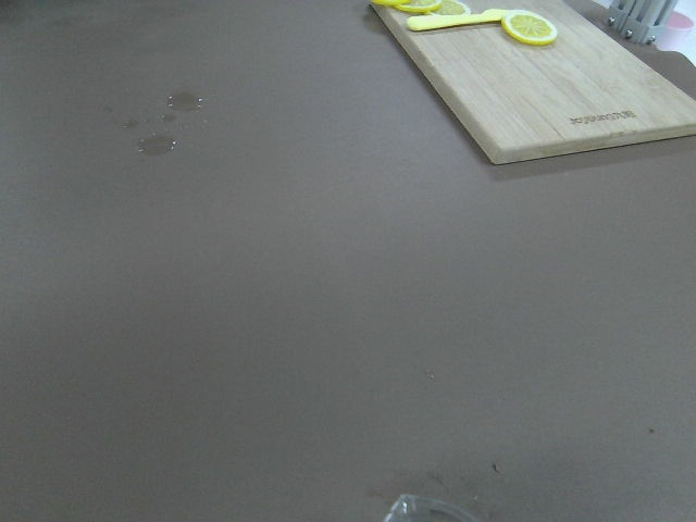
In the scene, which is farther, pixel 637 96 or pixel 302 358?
pixel 637 96

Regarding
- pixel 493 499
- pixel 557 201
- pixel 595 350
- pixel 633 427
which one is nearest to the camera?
pixel 493 499

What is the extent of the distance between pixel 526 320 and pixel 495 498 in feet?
0.380

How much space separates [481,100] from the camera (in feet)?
1.511

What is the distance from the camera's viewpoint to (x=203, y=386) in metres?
0.276

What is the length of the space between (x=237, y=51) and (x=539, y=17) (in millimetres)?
337

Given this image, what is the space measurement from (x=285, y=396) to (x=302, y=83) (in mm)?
327

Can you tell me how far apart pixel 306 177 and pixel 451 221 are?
0.118 m

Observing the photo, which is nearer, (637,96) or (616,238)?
(616,238)

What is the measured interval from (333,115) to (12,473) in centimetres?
35.1

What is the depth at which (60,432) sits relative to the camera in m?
0.253

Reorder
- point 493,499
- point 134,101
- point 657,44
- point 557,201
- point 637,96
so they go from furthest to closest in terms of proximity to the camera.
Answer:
point 657,44, point 637,96, point 134,101, point 557,201, point 493,499

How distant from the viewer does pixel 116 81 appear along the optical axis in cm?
46.8

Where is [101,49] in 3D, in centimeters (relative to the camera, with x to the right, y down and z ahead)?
(-24.8, -21.1, 50.3)

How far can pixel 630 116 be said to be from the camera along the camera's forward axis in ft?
1.509

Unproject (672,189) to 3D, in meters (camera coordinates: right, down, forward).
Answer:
(0.271, -0.059, 0.421)

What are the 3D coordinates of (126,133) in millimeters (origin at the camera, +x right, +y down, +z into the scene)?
(-185, -105, 417)

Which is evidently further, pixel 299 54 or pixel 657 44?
pixel 657 44

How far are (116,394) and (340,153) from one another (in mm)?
250

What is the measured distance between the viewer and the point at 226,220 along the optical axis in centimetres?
36.0

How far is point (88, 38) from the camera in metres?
0.515

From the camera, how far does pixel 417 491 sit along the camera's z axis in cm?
24.8

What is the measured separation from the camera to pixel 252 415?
0.267 metres
